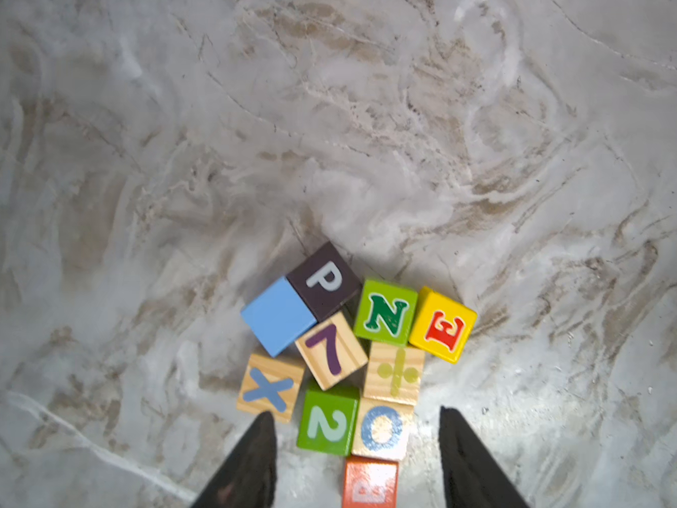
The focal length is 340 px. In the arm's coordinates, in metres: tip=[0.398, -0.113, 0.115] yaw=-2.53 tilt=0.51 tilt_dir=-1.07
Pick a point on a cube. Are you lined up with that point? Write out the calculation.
Cube: at (328, 423)
Where the gripper would land: (351, 340)
Offset right in the image ≈ -0.013 m
Offset up in the image ≈ -0.041 m
Image right, in the arm's axes = (cos(yaw), sin(yaw)) = (cos(-2.53), sin(-2.53)) = (-0.819, -0.574)
Image up, in the arm's axes = (-sin(yaw), cos(yaw)) = (0.574, -0.819)
Move = offset right × image right + offset up × image up = -0.013 × (-0.819, -0.574) + (-0.041) × (0.574, -0.819) = (-0.013, 0.041) m
Goal = tip + move = (0.398, -0.113) + (-0.013, 0.041) = (0.385, -0.072) m
Distance to move = √((-0.013)² + 0.041²) = 0.043 m
Lined up (within 0.02 m)? 0.043 ≥ 0.02, so no
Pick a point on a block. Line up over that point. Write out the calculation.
Block: at (277, 315)
Where the gripper would land: (351, 340)
Offset right in the image ≈ -0.039 m
Offset up in the image ≈ 0.013 m
Image right, in the arm's axes = (cos(yaw), sin(yaw)) = (cos(-2.53), sin(-2.53)) = (-0.819, -0.574)
Image up, in the arm's axes = (-sin(yaw), cos(yaw)) = (0.574, -0.819)
Move = offset right × image right + offset up × image up = -0.039 × (-0.819, -0.574) + 0.013 × (0.574, -0.819) = (0.039, 0.012) m
Goal = tip + move = (0.398, -0.113) + (0.039, 0.012) = (0.437, -0.101) m
Distance to move = √(0.039² + 0.012²) = 0.041 m
Lined up already (within 0.02 m)? 0.041 ≥ 0.02, so no
